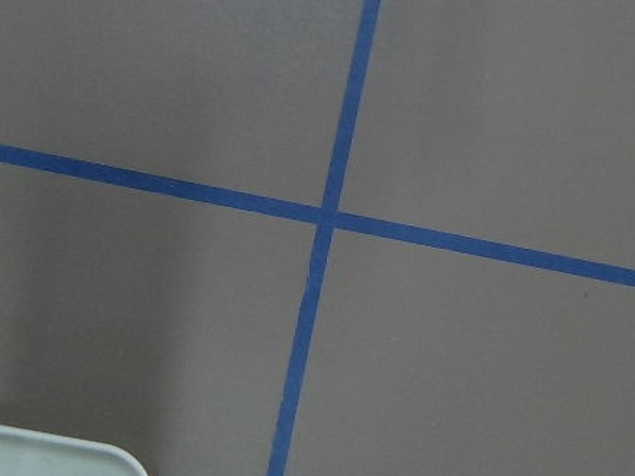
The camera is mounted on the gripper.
### How far does the surface at (274, 369) sit from the surface at (262, 459)? In mm, please. Tell me briefly.
It's about 53 millimeters.

### please estimate depth for the surface at (334, 60)
In mm, please. Tell me briefly.
Approximately 401 millimeters.

### How far away does the surface at (533, 274) sit from the point where this was shot? In mm, please. Tell me briefly.
The surface at (533, 274) sits about 411 millimeters away.

### How far from the camera would you say the surface at (505, 469) is? In mm, please. Tell me briefly.
Its depth is about 407 millimeters.

### Where along the depth axis is the surface at (274, 369), counting from the camera? In mm, please. Tell me briefly.
I'd estimate 393 millimeters.

